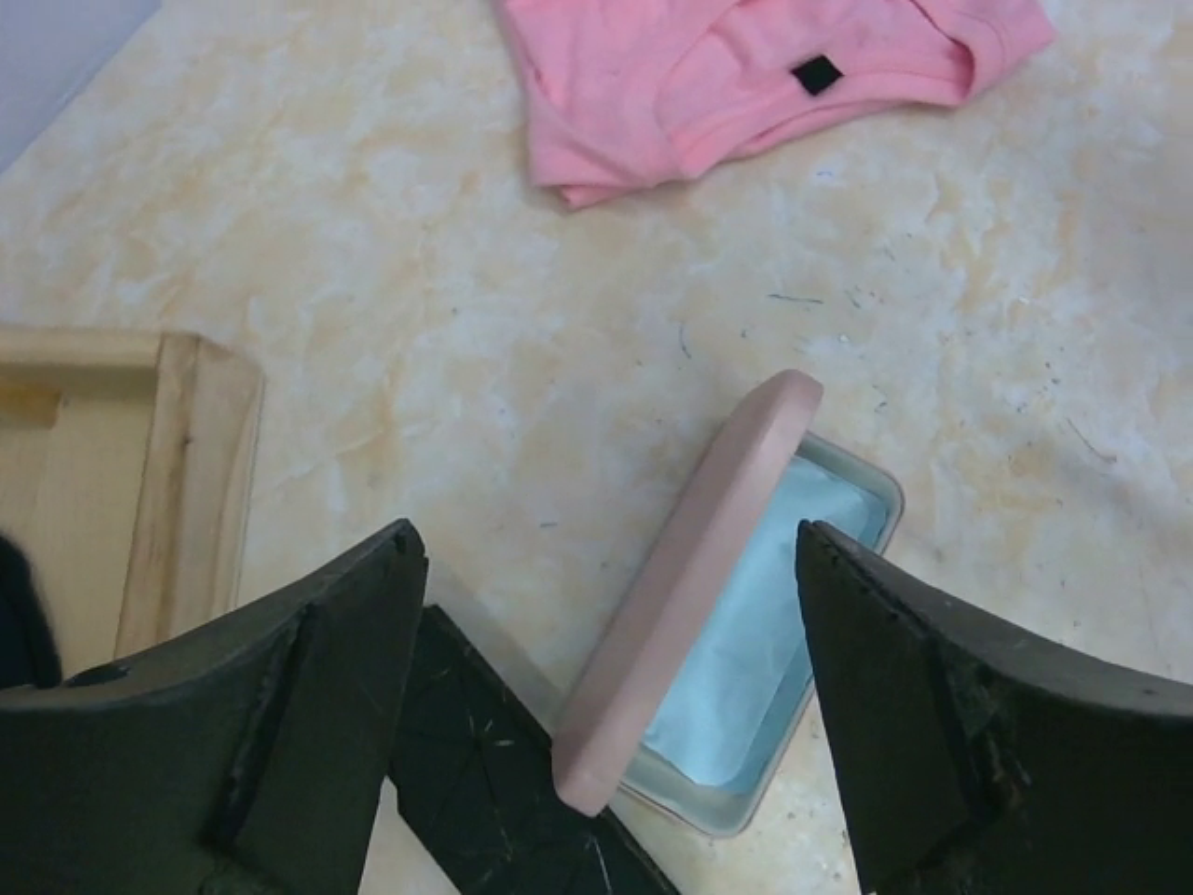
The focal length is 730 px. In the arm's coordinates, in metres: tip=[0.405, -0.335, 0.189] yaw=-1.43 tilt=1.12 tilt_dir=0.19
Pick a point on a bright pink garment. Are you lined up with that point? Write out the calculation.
Bright pink garment: at (647, 92)
Going straight down, the gripper lands at: (647, 581)
Error right in the picture: about 0.002 m
Error up in the picture: about 0.228 m
Picture right, in the arm's axes = (cos(yaw), sin(yaw)) = (cos(-1.43), sin(-1.43)) = (0.140, -0.990)
Picture up, in the arm's axes = (-sin(yaw), cos(yaw)) = (0.990, 0.140)
Move = error right * picture right + error up * picture up = 0.002 * (0.140, -0.990) + 0.228 * (0.990, 0.140) = (0.226, 0.030) m
New position = tip + move = (0.405, -0.335) + (0.226, 0.030) = (0.631, -0.305) m
Distance to move = sqrt(0.226^2 + 0.030^2) = 0.228 m
Lined up (within 0.02 m)? 0.228 >= 0.02, so no
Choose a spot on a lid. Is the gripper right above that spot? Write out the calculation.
Lid: at (630, 670)
Going straight down, the gripper lands at: (647, 581)
Error right in the picture: about -0.003 m
Error up in the picture: about -0.029 m
Picture right, in the arm's axes = (cos(yaw), sin(yaw)) = (cos(-1.43), sin(-1.43)) = (0.140, -0.990)
Picture up, in the arm's axes = (-sin(yaw), cos(yaw)) = (0.990, 0.140)
Move = error right * picture right + error up * picture up = -0.003 * (0.140, -0.990) + (-0.029) * (0.990, 0.140) = (-0.029, -0.001) m
New position = tip + move = (0.405, -0.335) + (-0.029, -0.001) = (0.376, -0.336) m
Distance to move = sqrt((-0.029)^2 + (-0.001)^2) = 0.029 m
Lined up (within 0.02 m)? 0.029 >= 0.02, so no
